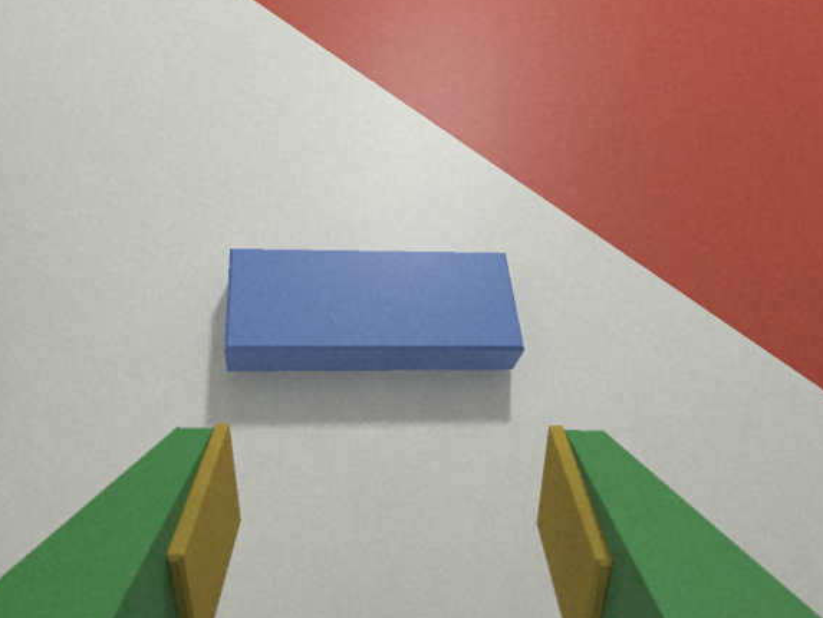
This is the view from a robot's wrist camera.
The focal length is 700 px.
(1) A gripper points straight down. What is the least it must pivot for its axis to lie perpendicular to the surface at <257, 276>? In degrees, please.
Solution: 0
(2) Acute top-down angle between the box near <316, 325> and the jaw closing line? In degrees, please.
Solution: 4
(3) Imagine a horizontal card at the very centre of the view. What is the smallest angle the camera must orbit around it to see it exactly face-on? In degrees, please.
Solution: 33
